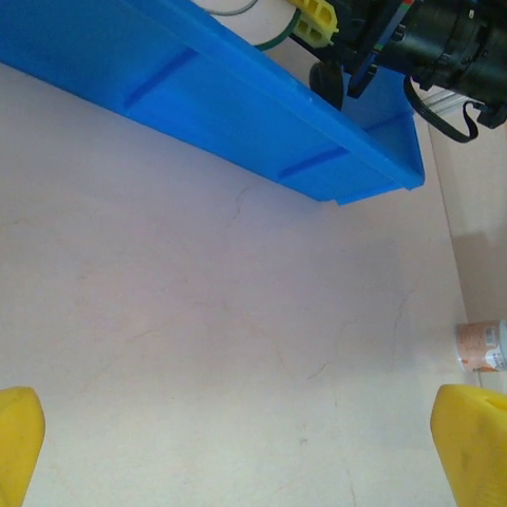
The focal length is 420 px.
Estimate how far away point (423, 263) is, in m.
0.60
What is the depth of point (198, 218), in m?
0.29
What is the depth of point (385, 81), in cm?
40.1
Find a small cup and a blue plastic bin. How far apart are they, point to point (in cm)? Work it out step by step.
Small cup: at (486, 343), depth ~ 58.9 cm
Blue plastic bin: at (157, 62), depth ~ 21.0 cm
Offset across the image ~ 46.3 cm
Depth offset = 58.9 - 21.0 = 37.9 cm
Distance = sqrt(offset across the image**2 + depth offset**2) = sqrt(46.3**2 + 37.9**2) = 59.8 cm
